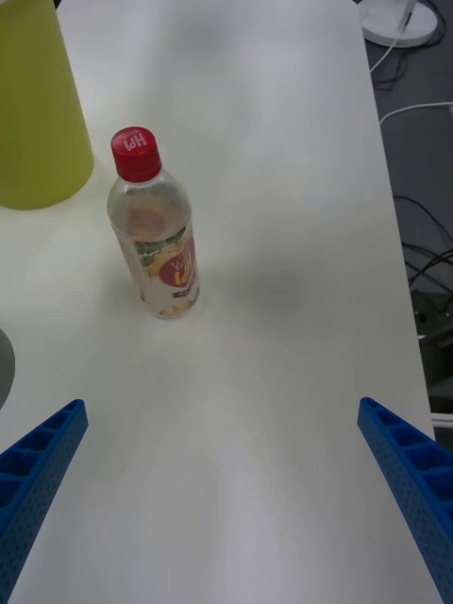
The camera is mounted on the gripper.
Input: Which has the larger distance to the camera, the bottle seen at <153, 223> or the red cap?
Output: the bottle
Input: The red cap — how wide is it in reality? No need to be exact. Write numbers in words.
Output: three centimetres
Input: Is the bottle seen at <153, 223>'s width bigger than 8.3 centimetres?
Output: no
